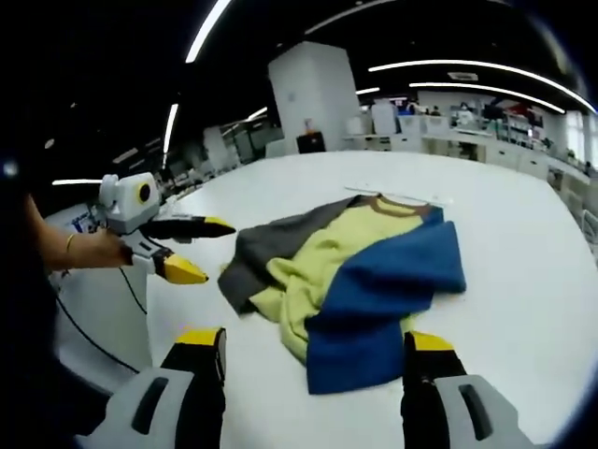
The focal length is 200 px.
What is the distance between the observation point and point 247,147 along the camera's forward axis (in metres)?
4.904

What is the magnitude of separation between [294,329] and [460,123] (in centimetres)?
602.7

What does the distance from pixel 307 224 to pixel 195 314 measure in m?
0.249

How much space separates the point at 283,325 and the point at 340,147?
305.5cm

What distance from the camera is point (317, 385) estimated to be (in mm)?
132

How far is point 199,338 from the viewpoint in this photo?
0.274 ft

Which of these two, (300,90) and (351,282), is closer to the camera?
(351,282)

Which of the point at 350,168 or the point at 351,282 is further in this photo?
the point at 350,168

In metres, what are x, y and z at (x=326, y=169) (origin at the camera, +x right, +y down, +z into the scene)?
(0.071, -0.294, 0.785)

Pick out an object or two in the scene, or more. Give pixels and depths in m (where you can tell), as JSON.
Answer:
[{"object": "rumpled sweater", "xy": [360, 276], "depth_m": 0.184}, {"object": "tabletop", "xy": [523, 281]}]

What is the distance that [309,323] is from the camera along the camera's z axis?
0.561ft

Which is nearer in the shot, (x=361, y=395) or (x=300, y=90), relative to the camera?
(x=361, y=395)

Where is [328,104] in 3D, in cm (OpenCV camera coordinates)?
(28.0, -202.4, 243.6)

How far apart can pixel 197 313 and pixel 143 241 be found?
13.2 cm

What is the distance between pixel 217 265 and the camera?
0.336 meters

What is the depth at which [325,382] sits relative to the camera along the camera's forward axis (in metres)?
0.133

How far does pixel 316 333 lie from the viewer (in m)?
0.164

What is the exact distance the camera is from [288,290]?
0.697ft
